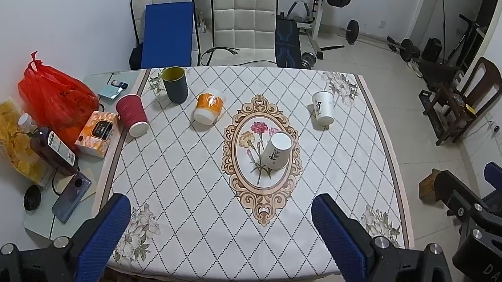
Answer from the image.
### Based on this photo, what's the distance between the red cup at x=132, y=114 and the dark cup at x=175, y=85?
15.7 centimeters

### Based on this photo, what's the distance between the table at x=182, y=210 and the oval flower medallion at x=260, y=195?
19.4 centimeters

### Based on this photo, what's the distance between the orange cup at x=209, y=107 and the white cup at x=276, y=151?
22.4 centimeters

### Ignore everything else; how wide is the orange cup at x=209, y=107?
7.2 centimeters

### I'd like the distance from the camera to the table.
51.0 centimeters

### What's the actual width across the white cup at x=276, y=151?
6.4 centimeters

